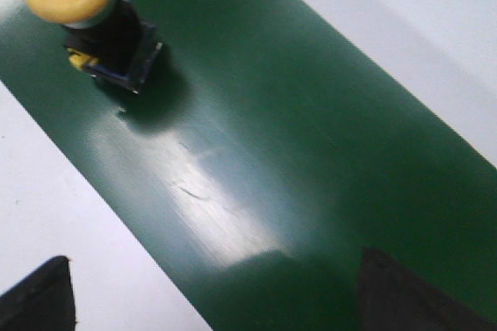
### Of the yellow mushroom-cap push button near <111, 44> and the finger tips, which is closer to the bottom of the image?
the finger tips

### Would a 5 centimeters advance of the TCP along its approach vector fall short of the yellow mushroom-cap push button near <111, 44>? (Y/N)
Y

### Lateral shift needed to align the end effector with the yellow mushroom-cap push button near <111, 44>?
2 inches left

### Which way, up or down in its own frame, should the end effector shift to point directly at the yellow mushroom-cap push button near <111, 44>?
up

